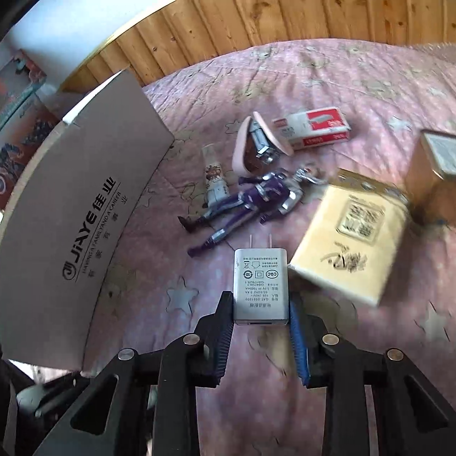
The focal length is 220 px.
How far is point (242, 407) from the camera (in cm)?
10.6
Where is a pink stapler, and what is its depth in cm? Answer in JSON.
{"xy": [253, 142], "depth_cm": 16.7}
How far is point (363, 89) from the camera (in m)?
0.201
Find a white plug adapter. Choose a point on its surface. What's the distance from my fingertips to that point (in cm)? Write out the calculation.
Where the fingertips would meet: at (262, 301), depth ≈ 12.9 cm
White plug adapter: at (260, 285), depth ≈ 11.3 cm
Ahead = object depth − fingertip depth = 11.3 − 12.9 = -1.6 cm
Right of the fingertips ≈ -0.1 cm
Down from the fingertips ≈ -1.3 cm
Straight-line distance = √(ahead² + right² + down²) = √((-1.6)² + (-0.1)² + (-1.3)²) = 2.1 cm
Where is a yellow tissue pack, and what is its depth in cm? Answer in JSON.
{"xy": [353, 235], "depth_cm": 10.9}
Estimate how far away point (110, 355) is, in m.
0.142
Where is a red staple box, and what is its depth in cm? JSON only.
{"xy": [314, 128], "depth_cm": 16.7}
